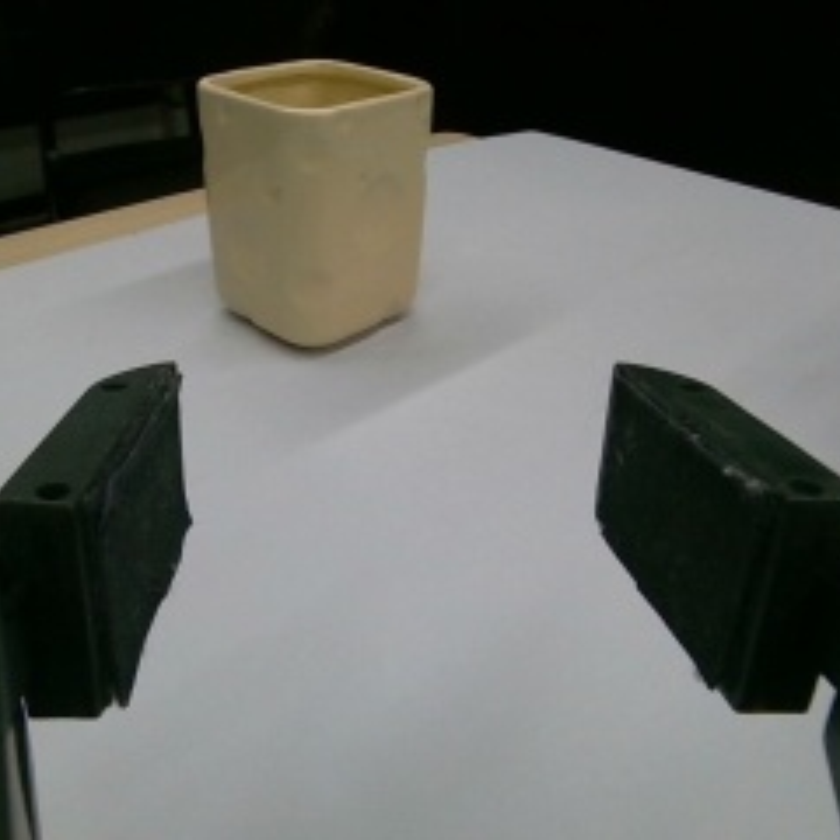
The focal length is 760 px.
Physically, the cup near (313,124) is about 139 millimetres in length.
